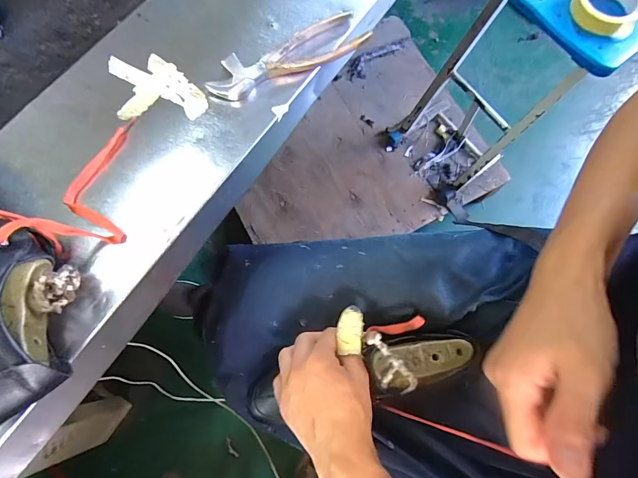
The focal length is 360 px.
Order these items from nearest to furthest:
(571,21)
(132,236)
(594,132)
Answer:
1. (132,236)
2. (571,21)
3. (594,132)

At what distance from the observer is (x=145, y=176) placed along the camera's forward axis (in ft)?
1.24

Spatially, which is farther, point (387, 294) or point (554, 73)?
point (554, 73)

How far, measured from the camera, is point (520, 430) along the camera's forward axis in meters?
0.24

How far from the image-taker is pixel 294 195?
1017 mm

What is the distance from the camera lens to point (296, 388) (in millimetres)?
356

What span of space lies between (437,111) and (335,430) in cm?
101.1

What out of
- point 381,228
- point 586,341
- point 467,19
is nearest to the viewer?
point 586,341

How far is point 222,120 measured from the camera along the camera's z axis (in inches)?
15.74

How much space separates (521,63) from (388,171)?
2.582 ft

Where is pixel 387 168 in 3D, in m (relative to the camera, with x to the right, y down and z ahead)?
(0.197, -0.203, 1.057)

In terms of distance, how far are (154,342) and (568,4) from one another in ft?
3.71

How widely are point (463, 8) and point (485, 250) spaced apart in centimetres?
138.9

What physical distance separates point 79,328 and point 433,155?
0.97 metres

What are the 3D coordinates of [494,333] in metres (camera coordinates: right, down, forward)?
(0.199, 0.107, 0.409)

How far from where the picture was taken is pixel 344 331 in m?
0.39

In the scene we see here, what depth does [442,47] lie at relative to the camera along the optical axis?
1364 millimetres

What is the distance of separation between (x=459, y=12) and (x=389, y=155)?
0.78 metres

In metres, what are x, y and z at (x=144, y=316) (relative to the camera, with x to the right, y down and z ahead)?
(-0.178, 0.079, 0.369)

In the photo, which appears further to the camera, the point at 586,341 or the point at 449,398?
the point at 449,398

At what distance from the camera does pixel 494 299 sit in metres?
0.41

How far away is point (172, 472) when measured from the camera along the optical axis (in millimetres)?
900

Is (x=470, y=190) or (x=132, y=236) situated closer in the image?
(x=132, y=236)
